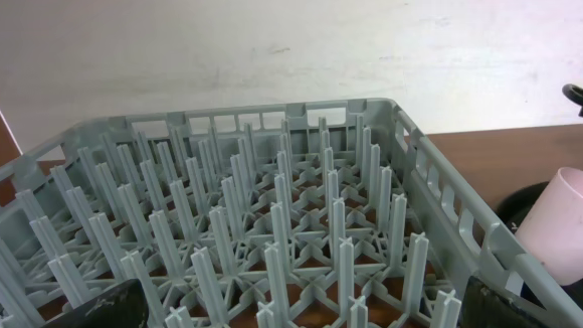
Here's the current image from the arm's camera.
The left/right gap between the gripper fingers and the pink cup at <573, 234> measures 21 cm to the right.
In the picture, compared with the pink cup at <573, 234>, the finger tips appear lower.
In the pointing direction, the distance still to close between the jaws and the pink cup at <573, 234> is 14 cm.
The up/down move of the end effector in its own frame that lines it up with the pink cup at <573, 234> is 8 cm down.
